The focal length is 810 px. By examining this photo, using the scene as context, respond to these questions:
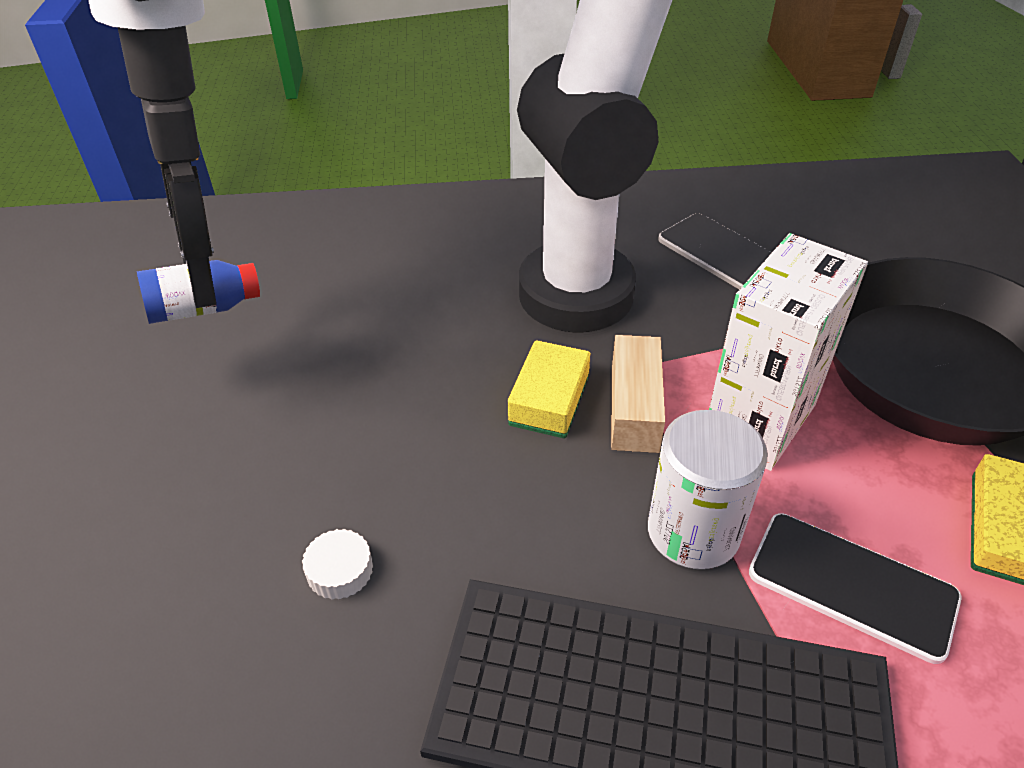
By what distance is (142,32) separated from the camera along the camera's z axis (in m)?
0.547

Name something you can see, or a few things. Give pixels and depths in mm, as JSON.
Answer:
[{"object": "phone", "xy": [715, 248], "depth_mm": 920}]

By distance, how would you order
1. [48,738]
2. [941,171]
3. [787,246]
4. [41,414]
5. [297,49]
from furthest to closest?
1. [297,49]
2. [941,171]
3. [41,414]
4. [787,246]
5. [48,738]

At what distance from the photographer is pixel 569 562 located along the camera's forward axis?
64.4 cm

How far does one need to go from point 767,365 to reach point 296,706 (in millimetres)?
428

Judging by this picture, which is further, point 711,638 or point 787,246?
point 787,246

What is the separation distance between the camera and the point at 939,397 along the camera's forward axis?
0.756 metres

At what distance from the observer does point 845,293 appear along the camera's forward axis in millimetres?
614

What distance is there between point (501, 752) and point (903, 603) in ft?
1.036

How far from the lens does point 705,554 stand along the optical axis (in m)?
0.616

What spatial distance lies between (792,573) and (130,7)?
609mm

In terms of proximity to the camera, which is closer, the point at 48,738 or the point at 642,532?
the point at 48,738

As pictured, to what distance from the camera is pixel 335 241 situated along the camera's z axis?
0.953 meters

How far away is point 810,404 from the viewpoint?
2.380 feet

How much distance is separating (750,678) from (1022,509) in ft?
0.885

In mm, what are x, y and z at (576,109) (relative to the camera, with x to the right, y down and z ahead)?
(54, -228, 677)

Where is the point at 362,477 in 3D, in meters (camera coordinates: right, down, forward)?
(-0.130, 0.081, 0.706)

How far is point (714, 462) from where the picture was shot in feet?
1.868
